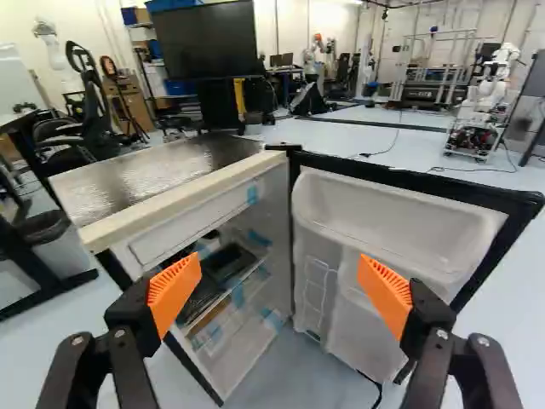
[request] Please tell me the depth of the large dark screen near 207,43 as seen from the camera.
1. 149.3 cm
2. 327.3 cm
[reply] 2.
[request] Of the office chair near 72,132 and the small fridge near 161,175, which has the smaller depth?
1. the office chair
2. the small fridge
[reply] 2.
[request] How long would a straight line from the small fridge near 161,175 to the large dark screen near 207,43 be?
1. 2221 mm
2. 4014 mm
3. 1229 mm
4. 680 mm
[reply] 2.
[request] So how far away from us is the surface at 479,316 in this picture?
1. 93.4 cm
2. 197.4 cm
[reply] 1.
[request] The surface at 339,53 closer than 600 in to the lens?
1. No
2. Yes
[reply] 2.
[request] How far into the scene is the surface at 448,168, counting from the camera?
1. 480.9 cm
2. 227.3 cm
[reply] 2.
